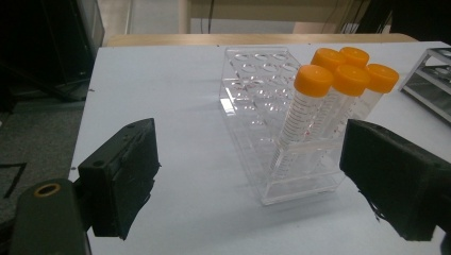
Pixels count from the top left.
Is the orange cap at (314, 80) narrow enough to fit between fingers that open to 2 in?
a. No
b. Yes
b.
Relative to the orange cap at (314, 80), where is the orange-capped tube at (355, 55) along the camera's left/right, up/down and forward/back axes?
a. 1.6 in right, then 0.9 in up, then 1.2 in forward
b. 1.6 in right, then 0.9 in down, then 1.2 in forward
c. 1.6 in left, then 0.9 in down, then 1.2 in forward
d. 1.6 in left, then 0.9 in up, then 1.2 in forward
a.
